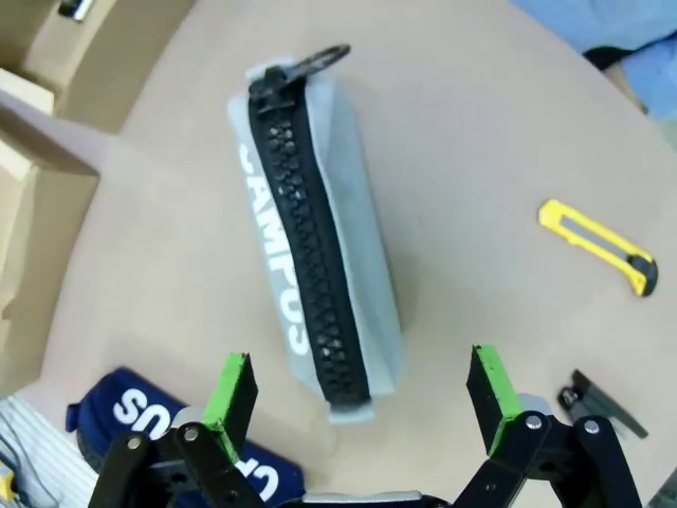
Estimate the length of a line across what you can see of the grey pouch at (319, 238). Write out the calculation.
True size ≈ 8.6 cm
Endpoints: (262, 249), (377, 228)
Size in the image = √((377 - 262)² + (249 - 228)²) = 117 px
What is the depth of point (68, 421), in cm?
24.2
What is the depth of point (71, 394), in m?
0.311
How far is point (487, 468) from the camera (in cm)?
7.7
